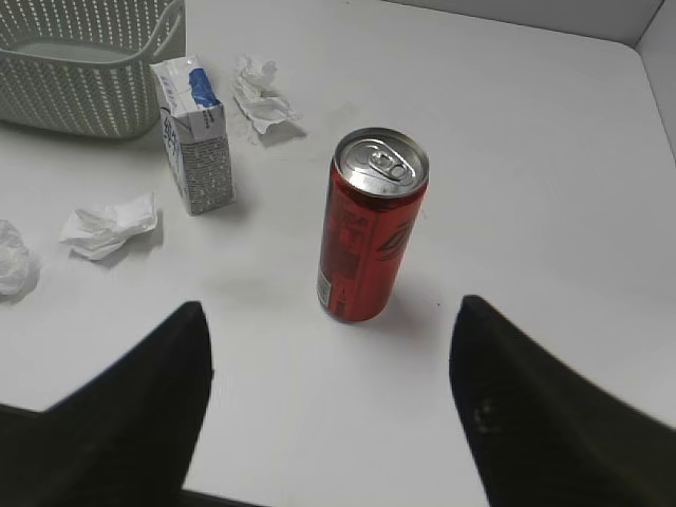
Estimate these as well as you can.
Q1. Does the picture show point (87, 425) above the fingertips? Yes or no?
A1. No

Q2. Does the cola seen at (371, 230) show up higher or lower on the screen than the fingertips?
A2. Higher

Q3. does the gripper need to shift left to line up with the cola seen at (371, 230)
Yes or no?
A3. No

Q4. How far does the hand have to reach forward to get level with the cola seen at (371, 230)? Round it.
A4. 6 in

